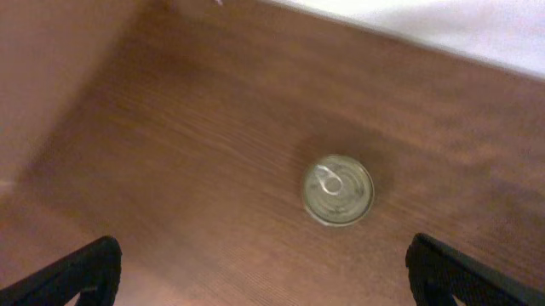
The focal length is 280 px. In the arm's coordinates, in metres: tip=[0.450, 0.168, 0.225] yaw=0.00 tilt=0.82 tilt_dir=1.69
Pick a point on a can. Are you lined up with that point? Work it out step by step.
Can: pixel (337, 184)
Spot straight below the gripper: (296, 253)
Error right in the picture ≈ 0.046 m
Error up in the picture ≈ 0.070 m
Picture right, in the arm's axes = (cos(yaw), sin(yaw)) = (cos(0.00), sin(0.00)) = (1.000, 0.000)
Picture up, in the arm's axes = (-sin(yaw), cos(yaw)) = (0.000, 1.000)
Move = error right * picture right + error up * picture up = 0.046 * (1.000, 0.000) + 0.070 * (0.000, 1.000) = (0.046, 0.070) m
Goal = tip + move = (0.450, 0.168) + (0.046, 0.070) = (0.496, 0.238) m
Length of the move = sqrt(0.046^2 + 0.070^2) = 0.084 m
Lined up (within 0.02 m)? 0.084 >= 0.02, so no
